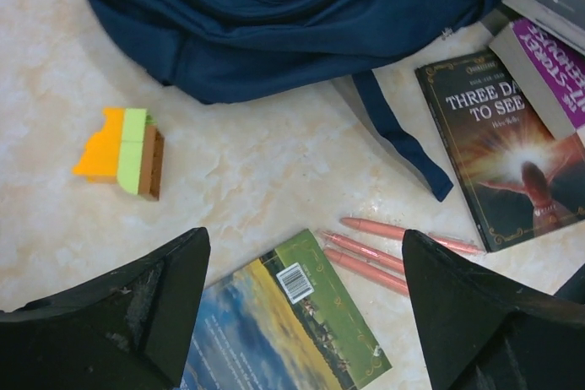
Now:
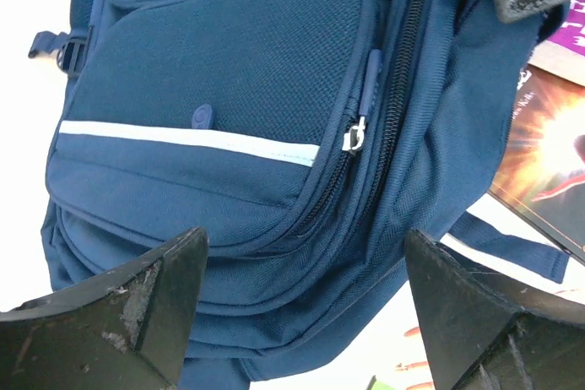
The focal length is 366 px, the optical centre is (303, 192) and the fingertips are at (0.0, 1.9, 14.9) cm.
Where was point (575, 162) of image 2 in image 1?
[517, 176]
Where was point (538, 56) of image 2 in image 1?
[535, 97]
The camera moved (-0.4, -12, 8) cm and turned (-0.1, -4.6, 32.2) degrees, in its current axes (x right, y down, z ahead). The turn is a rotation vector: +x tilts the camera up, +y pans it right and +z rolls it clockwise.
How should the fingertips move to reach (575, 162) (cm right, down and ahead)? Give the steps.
In image 1: (517, 176)
Lens distortion: small
Corrected for the turn = (517, 176) rotated by (0.1, 4.6, -32.2) degrees = (512, 49)
Shift in y = 49 − 162 = -113 px
Pixels from centre = 49 − 192 = -143 px
Depth = (focal length × move down − pixels from centre × move ahead) / shift = (366 × (-12) − (-143) × 8) / (-113) = (-4392 − (-1144)) / (-113) = -3248 / (-113) = 28.7 cm
Right of the camera ≈ 21.6 cm
Down from the camera ≈ -2.4 cm
Offset = (right, down, depth) − fingertips = (21.6, -2.4, 28.7) − (0.0, 1.9, 14.9) = (21.6, -4.3, 13.8) cm
Is that point where the fingertips would close? no
